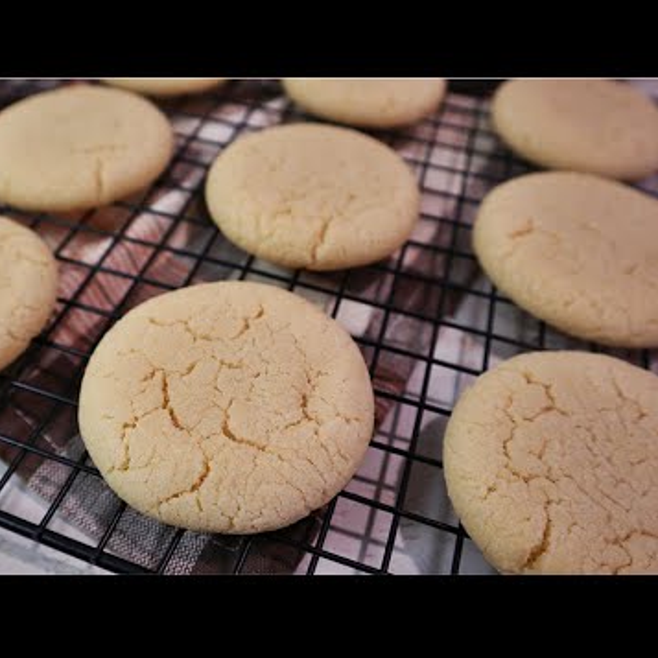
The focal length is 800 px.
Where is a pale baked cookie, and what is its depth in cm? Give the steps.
Location: (227, 408)
Edge pixels: (80, 408), (371, 408)
Span in the image = 371 - 80 = 291 px
Actual span ≈ 7.4 cm
Depth = focal length * actual span / span in the image = 800 * 7.4 / 291 = 20.3 cm
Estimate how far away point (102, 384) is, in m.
0.208
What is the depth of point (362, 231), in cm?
24.4
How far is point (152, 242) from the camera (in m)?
0.264
